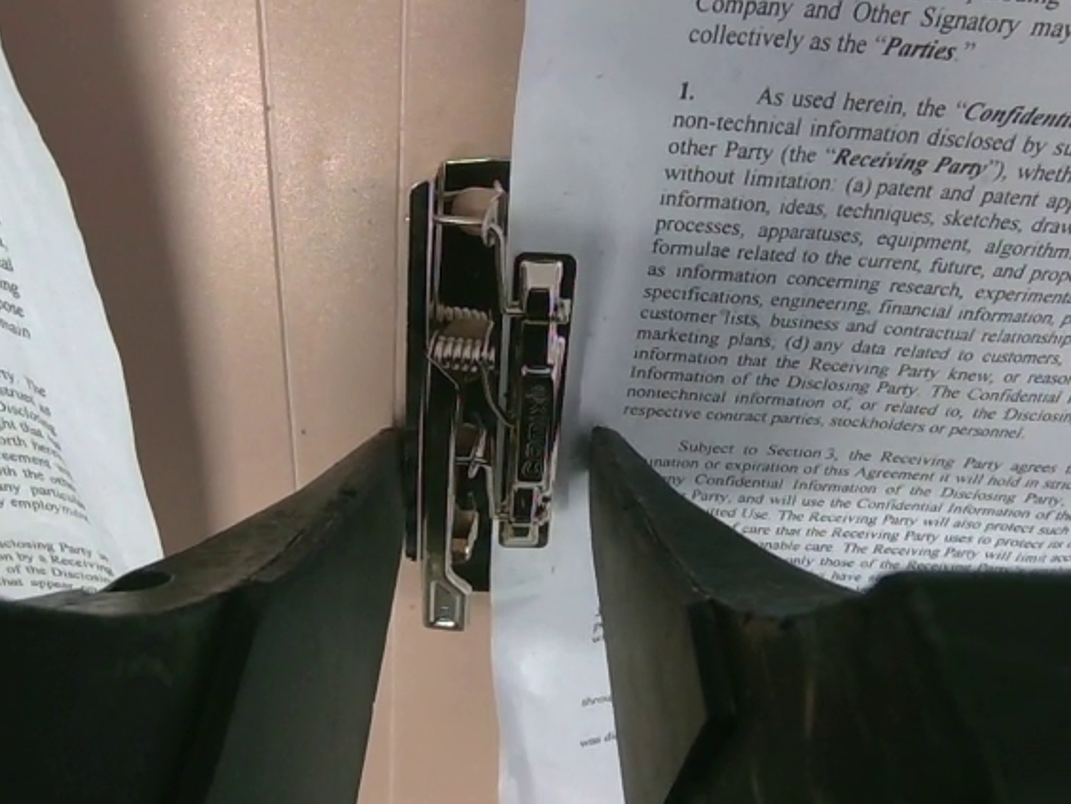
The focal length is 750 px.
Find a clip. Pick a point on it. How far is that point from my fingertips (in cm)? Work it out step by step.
Where the fingertips would meet: at (496, 447), depth ≈ 14.9 cm
Clip: at (490, 325), depth ≈ 13.2 cm
Ahead = object depth - fingertip depth = 13.2 - 14.9 = -1.7 cm
Right of the fingertips ≈ 0.0 cm
Down from the fingertips ≈ -2.4 cm
Straight-line distance = √(ahead² + right² + down²) = √((-1.7)² + 0.0² + (-2.4)²) = 2.9 cm
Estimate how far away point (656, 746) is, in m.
0.071
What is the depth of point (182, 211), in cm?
12.3
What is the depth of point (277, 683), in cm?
7.1
